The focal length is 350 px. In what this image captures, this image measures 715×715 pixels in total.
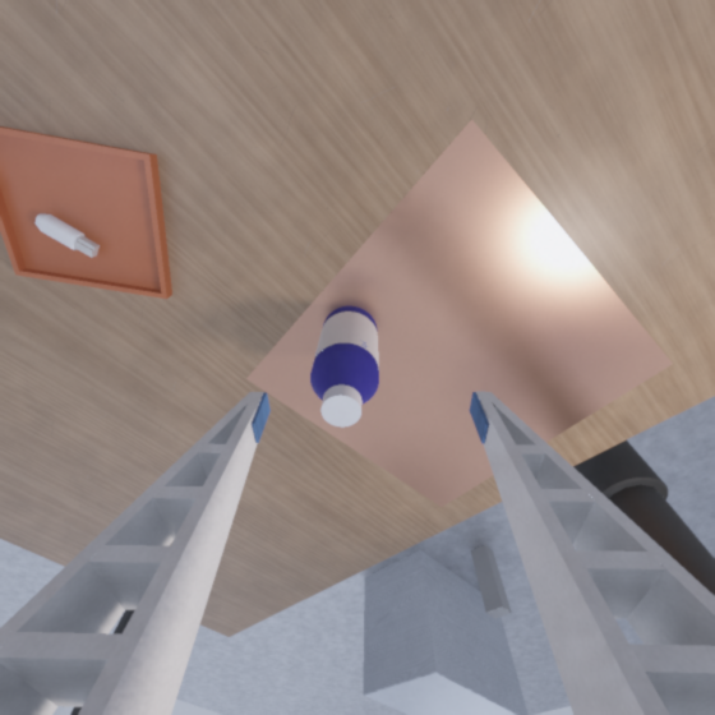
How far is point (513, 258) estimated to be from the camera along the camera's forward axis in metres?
0.334

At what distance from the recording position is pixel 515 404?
42.1 cm

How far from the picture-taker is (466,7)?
0.812 ft

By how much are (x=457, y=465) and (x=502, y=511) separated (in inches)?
68.01

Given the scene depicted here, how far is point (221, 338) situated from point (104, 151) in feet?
0.614

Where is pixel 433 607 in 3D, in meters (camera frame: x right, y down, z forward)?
(0.405, 1.332, 1.892)

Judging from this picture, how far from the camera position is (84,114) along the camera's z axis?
286 mm

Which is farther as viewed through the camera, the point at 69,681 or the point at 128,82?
the point at 128,82

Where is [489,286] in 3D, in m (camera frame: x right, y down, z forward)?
(0.130, -0.070, 0.349)

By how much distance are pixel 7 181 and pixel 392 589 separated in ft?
7.831

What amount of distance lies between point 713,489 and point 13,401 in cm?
266.6

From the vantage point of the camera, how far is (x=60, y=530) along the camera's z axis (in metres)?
0.581

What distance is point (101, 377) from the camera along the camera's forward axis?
1.378 ft

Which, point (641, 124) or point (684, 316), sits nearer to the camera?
point (641, 124)

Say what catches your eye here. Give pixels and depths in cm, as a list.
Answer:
- plug (67, 234): 32.0 cm
- bottle (346, 364): 27.9 cm
- tray (90, 204): 31.9 cm

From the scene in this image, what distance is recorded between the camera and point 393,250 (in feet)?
1.096

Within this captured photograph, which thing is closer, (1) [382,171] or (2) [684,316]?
(1) [382,171]

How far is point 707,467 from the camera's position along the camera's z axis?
1.711 meters
